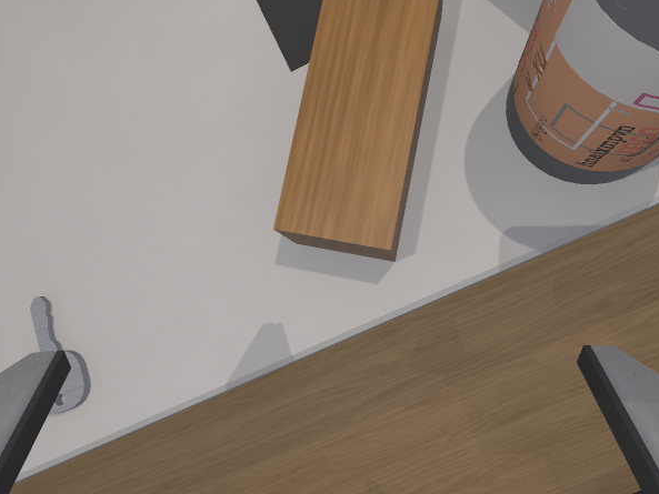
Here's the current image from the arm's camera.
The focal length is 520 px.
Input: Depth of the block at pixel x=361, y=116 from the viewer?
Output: About 6 inches.
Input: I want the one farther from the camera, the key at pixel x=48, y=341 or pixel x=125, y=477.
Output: Pixel x=125, y=477.
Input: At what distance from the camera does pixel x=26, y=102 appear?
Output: About 8 inches.
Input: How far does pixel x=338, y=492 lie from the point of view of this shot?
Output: About 30 inches.
